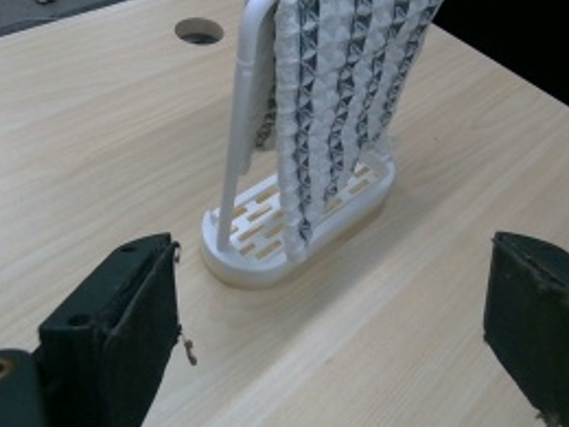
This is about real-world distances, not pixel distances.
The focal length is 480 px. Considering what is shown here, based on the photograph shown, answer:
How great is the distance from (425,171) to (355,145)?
15.1 cm

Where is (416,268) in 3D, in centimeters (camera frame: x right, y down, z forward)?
(9.6, 4.0, 34.1)

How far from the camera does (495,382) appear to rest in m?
0.294

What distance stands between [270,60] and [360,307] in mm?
178

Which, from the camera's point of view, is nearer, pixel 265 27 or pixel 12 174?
pixel 265 27

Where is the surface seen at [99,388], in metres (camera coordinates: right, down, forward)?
(-0.025, 0.024, 0.065)

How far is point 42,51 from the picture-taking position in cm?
43.2

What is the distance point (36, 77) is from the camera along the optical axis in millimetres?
409

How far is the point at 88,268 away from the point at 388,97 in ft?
0.709

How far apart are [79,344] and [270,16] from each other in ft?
0.485

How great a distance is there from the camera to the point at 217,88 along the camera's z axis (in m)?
0.434

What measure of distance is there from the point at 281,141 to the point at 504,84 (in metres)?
0.403

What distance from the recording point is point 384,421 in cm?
26.9

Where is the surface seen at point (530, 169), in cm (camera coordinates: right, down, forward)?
(22.5, -4.0, 42.9)

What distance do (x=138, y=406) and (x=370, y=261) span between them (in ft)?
0.903

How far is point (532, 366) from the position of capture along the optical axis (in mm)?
81

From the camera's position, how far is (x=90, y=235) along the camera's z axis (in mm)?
319

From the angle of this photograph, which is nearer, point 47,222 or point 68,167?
point 47,222

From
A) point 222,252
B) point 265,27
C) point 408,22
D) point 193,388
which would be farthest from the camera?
point 222,252

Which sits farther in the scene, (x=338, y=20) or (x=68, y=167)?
(x=68, y=167)

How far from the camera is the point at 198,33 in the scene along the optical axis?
20.13 inches

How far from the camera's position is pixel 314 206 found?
0.259m

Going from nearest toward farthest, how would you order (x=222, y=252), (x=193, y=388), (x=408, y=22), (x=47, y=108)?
(x=408, y=22) < (x=193, y=388) < (x=222, y=252) < (x=47, y=108)
